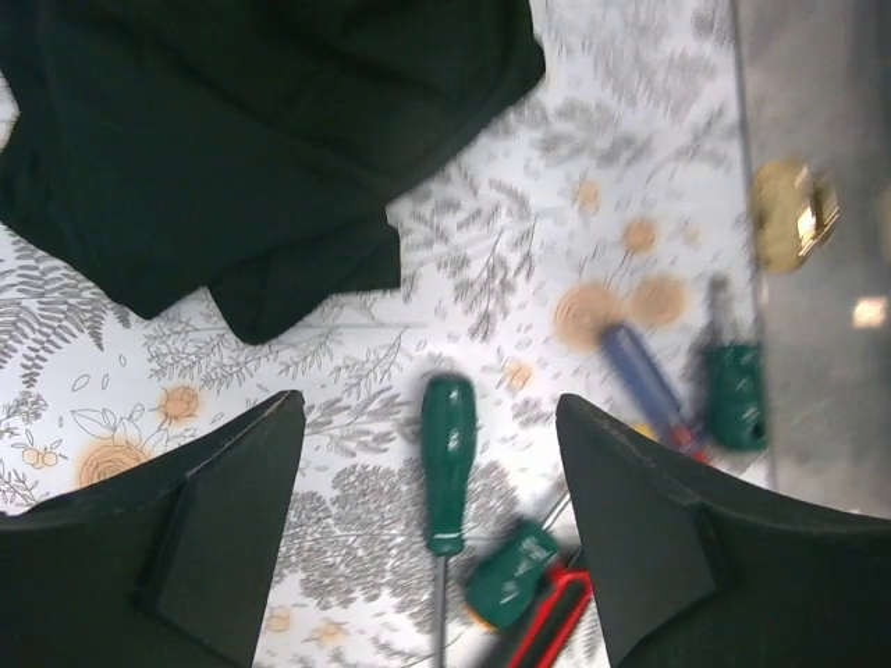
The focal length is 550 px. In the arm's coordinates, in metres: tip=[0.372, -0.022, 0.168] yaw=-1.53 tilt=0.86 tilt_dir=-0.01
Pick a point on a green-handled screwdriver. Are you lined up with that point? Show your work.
Green-handled screwdriver: at (450, 407)
Spot straight below the gripper: (415, 367)
Offset right in the picture ≈ 0.017 m
Offset up in the picture ≈ -0.019 m
Picture right, in the arm's axes = (cos(yaw), sin(yaw)) = (cos(-1.53), sin(-1.53)) = (0.041, -0.999)
Picture up, in the arm's axes = (-sin(yaw), cos(yaw)) = (0.999, 0.041)
Move = offset right × picture right + offset up × picture up = 0.017 × (0.041, -0.999) + (-0.019) × (0.999, 0.041) = (-0.018, -0.018) m
New position = tip + move = (0.372, -0.022) + (-0.018, -0.018) = (0.354, -0.040) m
Length of the move = √((-0.018)² + (-0.018)²) = 0.025 m
Lined up (within 0.02 m)? 0.025 ≥ 0.02, so no
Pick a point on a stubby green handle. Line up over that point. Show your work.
Stubby green handle: at (503, 585)
Spot straight below the gripper: (415, 367)
Offset right in the picture ≈ 0.046 m
Offset up in the picture ≈ -0.113 m
Picture right, in the arm's axes = (cos(yaw), sin(yaw)) = (cos(-1.53), sin(-1.53)) = (0.041, -0.999)
Picture up, in the arm's axes = (-sin(yaw), cos(yaw)) = (0.999, 0.041)
Move = offset right × picture right + offset up × picture up = 0.046 × (0.041, -0.999) + (-0.113) × (0.999, 0.041) = (-0.111, -0.051) m
New position = tip + move = (0.372, -0.022) + (-0.111, -0.051) = (0.261, -0.073) m
Length of the move = √((-0.111)² + (-0.051)²) = 0.122 m
Lined up to begin with (within 0.02 m)? 0.122 ≥ 0.02, so no
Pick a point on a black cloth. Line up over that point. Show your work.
Black cloth: at (220, 145)
Spot straight below the gripper: (415, 367)
Offset right in the picture ≈ -0.093 m
Offset up in the picture ≈ 0.107 m
Picture right, in the arm's axes = (cos(yaw), sin(yaw)) = (cos(-1.53), sin(-1.53)) = (0.041, -0.999)
Picture up, in the arm's axes = (-sin(yaw), cos(yaw)) = (0.999, 0.041)
Move = offset right × picture right + offset up × picture up = -0.093 × (0.041, -0.999) + 0.107 × (0.999, 0.041) = (0.103, 0.097) m
New position = tip + move = (0.372, -0.022) + (0.103, 0.097) = (0.475, 0.075) m
Length of the move = √(0.103² + 0.097²) = 0.141 m
Lined up to begin with (within 0.02 m)? 0.141 ≥ 0.02, so no
